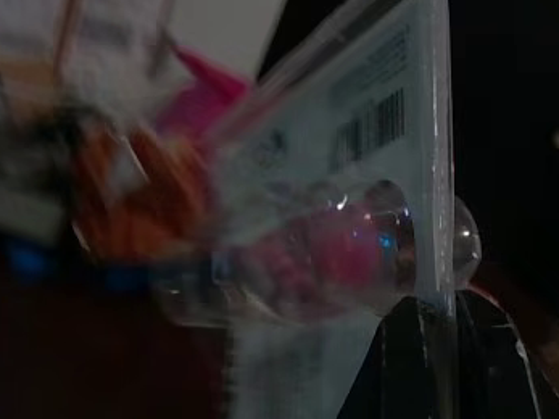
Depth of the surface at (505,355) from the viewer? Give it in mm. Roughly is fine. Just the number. 82
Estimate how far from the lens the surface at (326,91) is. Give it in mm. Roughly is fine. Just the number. 172
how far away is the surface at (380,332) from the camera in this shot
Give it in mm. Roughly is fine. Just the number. 90
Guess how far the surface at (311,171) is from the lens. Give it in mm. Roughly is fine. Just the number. 173
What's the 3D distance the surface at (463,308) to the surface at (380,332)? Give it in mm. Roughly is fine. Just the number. 14
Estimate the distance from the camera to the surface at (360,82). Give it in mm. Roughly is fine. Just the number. 154
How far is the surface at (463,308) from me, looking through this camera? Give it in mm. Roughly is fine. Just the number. 95
